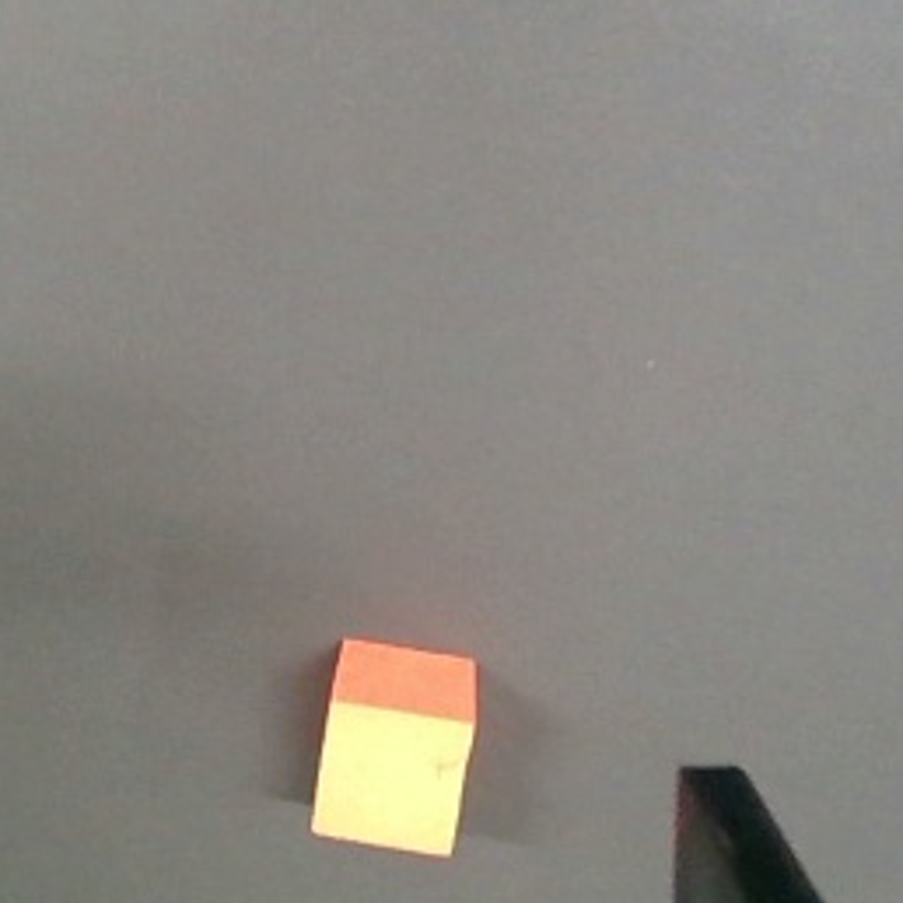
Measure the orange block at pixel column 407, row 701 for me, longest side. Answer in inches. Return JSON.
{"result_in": 3.2}
